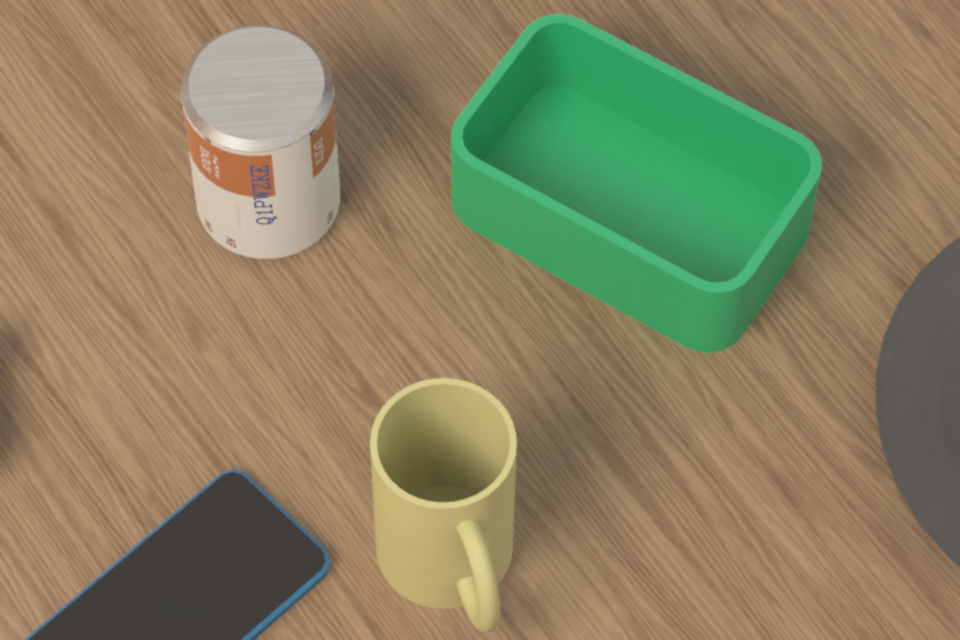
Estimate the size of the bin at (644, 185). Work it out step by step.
Actual span ≈ 18.0 cm
Endpoints: (476, 94), (789, 265)
Span in pixels = sqrt((789 - 476)^2 + (265 - 94)^2) = 357 px
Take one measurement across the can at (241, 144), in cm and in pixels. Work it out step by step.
Actual span ≈ 7.2 cm
Endpoints: (189, 151), (335, 132)
Span in pixels = sqrt((335 - 189)^2 + (151 - 132)^2) = 147 px
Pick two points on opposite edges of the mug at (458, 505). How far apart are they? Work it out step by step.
Actual span ≈ 6.5 cm
Endpoints: (373, 502), (513, 507)
Span in pixels = sqrt((513 - 373)^2 + (507 - 502)^2) = 140 px
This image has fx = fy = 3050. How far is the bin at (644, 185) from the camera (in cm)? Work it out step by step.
Depth = focal length * actual span / span in pixels = 3050 * 18.0 / 357 = 153.8 cm
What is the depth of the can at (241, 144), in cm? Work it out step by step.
Depth = focal length * actual span / span in pixels = 3050 * 7.2 / 147 = 149.4 cm
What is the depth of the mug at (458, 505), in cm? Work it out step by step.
Depth = focal length * actual span / span in pixels = 3050 * 6.5 / 140 = 141.6 cm
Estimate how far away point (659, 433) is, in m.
1.512
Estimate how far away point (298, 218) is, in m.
1.529
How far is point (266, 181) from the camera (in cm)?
149.0
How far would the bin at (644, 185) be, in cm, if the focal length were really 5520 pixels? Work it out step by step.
Depth = focal length * actual span / span in pixels = 5520 * 18.0 / 357 = 278.3 cm
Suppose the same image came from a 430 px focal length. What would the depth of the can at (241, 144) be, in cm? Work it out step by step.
Depth = focal length * actual span / span in pixels = 430 * 7.2 / 147 = 21.1 cm
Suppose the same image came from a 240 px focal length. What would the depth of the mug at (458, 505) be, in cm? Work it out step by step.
Depth = focal length * actual span / span in pixels = 240 * 6.5 / 140 = 11.1 cm
